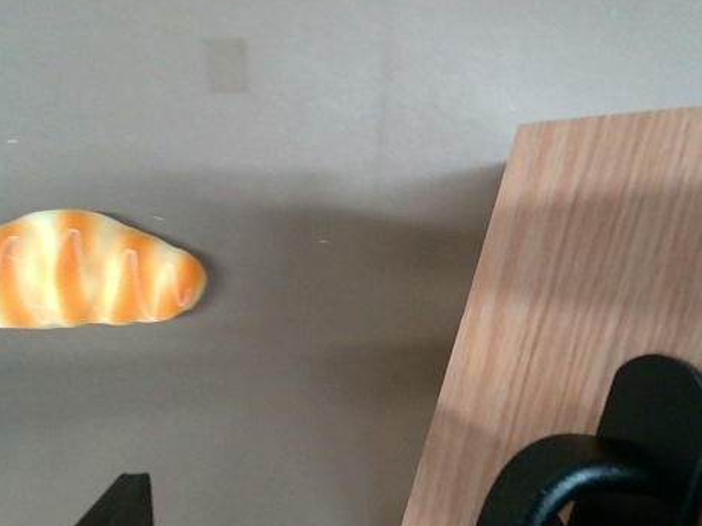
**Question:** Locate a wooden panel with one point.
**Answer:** x=667, y=270

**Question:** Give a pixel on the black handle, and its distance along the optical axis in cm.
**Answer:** x=641, y=461, 12.9 cm

